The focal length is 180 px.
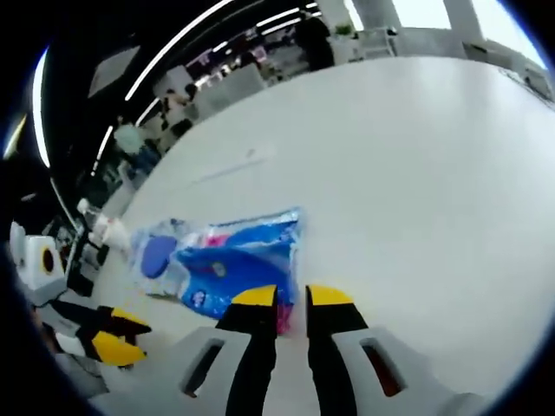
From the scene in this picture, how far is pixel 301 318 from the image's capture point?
11.4cm

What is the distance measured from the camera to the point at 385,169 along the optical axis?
0.547ft

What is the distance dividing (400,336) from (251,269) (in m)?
0.12

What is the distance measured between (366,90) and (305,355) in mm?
437

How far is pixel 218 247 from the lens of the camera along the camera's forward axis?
145mm

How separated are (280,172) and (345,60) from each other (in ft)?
9.64

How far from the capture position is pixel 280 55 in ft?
7.03

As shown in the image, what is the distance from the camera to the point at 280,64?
7.377 feet

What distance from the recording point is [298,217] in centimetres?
17.0

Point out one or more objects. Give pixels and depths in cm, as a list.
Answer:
- small blue packet (239,256): 13.9 cm

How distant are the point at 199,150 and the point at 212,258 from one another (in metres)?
0.45

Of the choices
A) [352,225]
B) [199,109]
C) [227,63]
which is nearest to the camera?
[352,225]

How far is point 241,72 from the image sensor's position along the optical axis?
753 millimetres

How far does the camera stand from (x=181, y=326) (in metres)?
0.14

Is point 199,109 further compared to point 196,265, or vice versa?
point 199,109

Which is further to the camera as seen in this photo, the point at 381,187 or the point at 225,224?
the point at 225,224

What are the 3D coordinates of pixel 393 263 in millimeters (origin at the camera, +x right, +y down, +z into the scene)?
(77, 43, 112)

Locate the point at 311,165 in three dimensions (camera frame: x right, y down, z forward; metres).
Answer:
(0.030, -0.047, 0.219)
